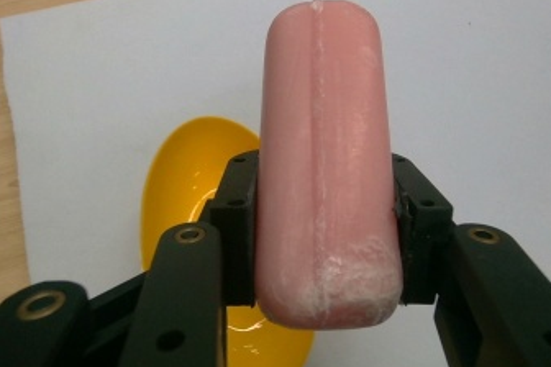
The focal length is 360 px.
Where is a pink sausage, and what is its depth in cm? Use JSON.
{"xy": [328, 267], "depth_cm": 7.8}
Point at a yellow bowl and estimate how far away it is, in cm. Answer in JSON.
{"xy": [268, 348], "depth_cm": 15.0}
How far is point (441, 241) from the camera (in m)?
0.079
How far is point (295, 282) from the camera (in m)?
0.078
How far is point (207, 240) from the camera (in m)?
0.075
